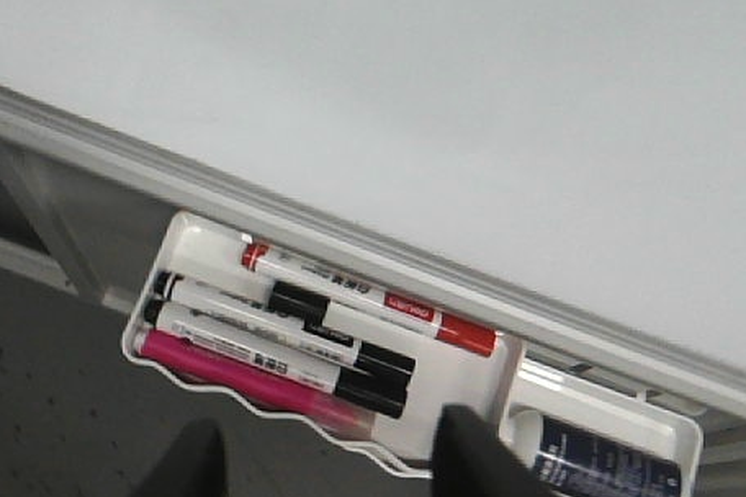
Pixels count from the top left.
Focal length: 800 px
Only counting the approach direction, the marker located at (321, 283) is forward of the fingertip plane by 30.1 cm.
The left-right offset of the marker located at (321, 283) with respect to the end effector is 0.3 cm left.
